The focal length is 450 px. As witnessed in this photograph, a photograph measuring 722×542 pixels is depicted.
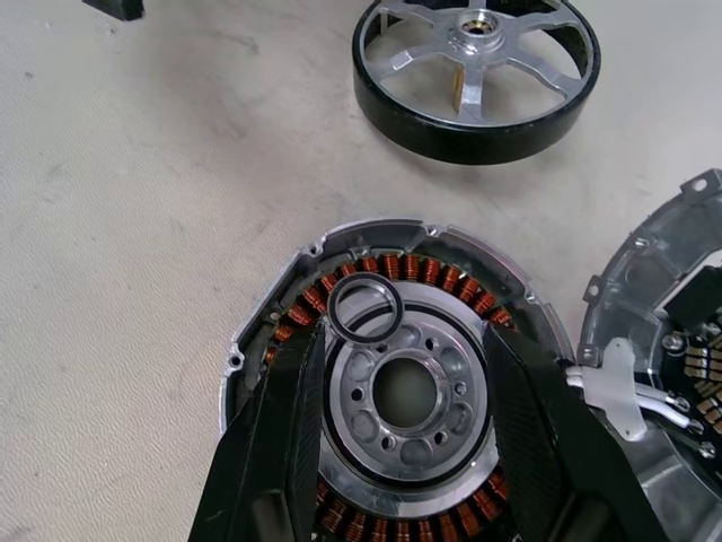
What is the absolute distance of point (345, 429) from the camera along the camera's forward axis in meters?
0.108

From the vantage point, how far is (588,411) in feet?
0.221

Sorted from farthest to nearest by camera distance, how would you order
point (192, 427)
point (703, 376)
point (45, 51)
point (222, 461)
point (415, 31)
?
point (415, 31) → point (45, 51) → point (192, 427) → point (703, 376) → point (222, 461)

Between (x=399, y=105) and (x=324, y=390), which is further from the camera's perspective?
(x=399, y=105)

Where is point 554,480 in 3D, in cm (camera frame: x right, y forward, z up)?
(2.7, 6.1, -3.0)

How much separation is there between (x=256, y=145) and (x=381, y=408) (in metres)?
0.093

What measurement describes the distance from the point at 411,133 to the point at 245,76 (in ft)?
0.208

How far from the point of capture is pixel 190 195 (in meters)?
0.139

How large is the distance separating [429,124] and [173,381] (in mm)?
104

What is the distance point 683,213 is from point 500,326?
0.173 feet

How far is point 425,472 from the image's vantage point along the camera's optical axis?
0.109m

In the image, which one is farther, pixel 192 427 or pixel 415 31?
pixel 415 31

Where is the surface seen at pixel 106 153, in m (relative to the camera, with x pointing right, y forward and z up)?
(-0.078, 0.137, 0.035)

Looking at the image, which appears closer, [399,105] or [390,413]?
[390,413]

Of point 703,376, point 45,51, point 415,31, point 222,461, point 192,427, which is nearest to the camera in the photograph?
point 222,461

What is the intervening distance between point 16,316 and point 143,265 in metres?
0.035

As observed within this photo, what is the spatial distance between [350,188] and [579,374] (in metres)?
0.089

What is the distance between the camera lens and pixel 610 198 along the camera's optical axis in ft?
0.579

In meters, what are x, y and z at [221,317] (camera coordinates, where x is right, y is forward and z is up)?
(-0.040, 0.131, -0.015)

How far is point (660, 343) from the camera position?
0.104 metres

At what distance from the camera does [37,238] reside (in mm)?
126

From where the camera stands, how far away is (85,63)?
14.4 cm

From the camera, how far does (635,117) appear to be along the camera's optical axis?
192mm
